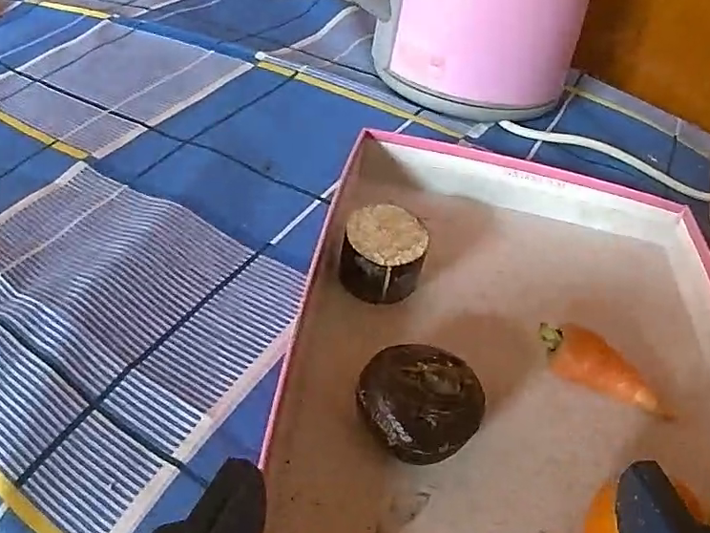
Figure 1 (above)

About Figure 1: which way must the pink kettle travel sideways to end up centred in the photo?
Left
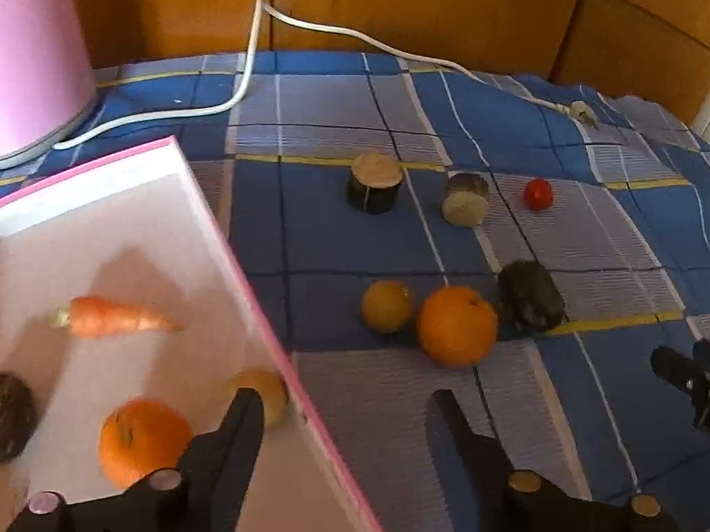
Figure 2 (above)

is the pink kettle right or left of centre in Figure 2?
Left
